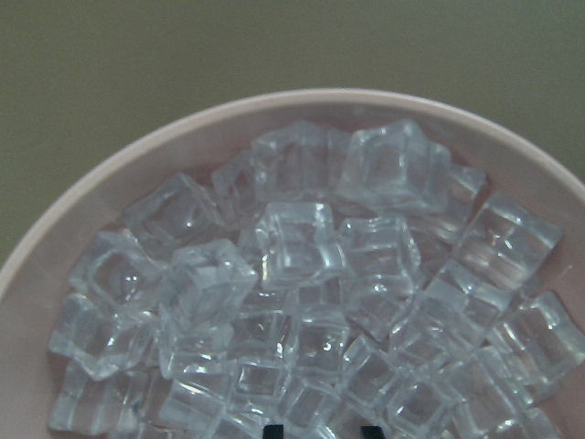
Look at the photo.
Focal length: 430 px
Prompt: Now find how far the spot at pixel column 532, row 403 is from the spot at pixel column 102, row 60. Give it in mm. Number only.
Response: 225

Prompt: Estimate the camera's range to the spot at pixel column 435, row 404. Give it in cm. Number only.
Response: 15.9

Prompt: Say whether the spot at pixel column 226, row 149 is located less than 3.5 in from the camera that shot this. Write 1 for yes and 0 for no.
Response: 0

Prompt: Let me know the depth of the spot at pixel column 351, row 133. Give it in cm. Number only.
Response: 11.8

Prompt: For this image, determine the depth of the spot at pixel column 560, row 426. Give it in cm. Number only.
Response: 15.8

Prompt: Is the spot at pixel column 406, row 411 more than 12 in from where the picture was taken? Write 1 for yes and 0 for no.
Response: 0

